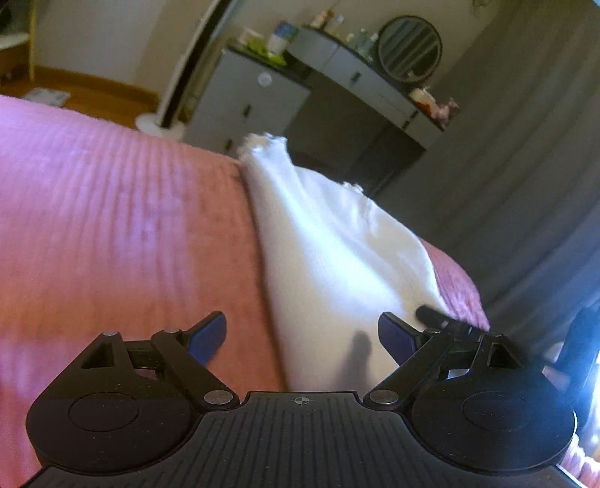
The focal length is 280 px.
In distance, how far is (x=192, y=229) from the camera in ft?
0.69

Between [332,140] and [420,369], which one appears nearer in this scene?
[420,369]

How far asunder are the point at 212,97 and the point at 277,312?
106.0cm

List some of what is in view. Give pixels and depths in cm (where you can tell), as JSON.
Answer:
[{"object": "white ribbed knit garment", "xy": [330, 255]}, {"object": "round mirror", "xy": [409, 49]}, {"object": "pink ribbed bedspread", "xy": [113, 225], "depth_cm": 16.8}]

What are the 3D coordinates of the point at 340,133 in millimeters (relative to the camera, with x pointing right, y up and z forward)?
(269, 746, 1694)

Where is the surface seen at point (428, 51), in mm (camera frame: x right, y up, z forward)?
(772, 1174, 1229)

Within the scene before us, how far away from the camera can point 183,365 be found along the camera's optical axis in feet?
0.24

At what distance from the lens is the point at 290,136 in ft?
5.45

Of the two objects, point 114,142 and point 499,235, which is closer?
point 114,142

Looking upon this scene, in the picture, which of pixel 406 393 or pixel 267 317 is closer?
pixel 406 393

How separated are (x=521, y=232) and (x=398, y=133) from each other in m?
1.03

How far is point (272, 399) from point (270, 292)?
0.14 meters

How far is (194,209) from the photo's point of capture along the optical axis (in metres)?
0.23

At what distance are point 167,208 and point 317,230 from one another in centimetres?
13.1

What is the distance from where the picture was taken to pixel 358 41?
1.10 metres

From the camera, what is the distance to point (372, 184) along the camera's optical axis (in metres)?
1.74

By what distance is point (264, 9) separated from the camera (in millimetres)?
979

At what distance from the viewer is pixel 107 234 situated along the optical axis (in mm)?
161
